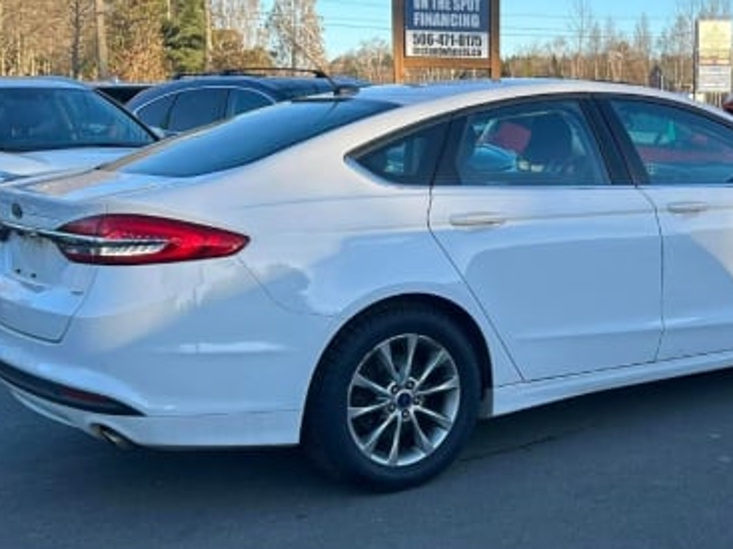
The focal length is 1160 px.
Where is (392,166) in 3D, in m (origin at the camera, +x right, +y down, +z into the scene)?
(0.11, -0.44, 4.74)

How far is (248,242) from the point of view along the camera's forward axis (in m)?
4.32

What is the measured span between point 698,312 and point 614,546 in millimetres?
1671

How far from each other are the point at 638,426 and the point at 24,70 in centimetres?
4021

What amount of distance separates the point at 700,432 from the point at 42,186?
3.04 metres

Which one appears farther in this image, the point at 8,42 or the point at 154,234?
the point at 8,42

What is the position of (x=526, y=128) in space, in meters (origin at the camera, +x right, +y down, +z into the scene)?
(0.71, -0.65, 5.11)

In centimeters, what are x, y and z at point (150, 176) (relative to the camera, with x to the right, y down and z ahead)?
(-85, -39, 484)

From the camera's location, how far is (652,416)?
18.1ft

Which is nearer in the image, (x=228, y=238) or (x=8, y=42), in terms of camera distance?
(x=228, y=238)

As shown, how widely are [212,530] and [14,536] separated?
714 millimetres

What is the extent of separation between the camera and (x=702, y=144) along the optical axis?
18.3 feet

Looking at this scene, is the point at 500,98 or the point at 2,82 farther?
the point at 2,82

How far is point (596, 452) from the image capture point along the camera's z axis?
5.05 m

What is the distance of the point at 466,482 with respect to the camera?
15.6 ft

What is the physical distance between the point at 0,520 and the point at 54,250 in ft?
3.44

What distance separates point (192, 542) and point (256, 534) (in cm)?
23

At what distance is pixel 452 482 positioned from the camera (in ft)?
15.6

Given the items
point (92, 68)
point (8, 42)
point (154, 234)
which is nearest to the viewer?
point (154, 234)

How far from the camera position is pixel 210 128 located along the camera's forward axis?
5.54 meters

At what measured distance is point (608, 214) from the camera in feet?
16.6

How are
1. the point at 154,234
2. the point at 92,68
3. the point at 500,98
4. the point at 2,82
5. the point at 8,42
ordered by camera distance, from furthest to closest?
the point at 92,68 → the point at 8,42 → the point at 2,82 → the point at 500,98 → the point at 154,234

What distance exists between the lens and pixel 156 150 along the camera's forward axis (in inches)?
212
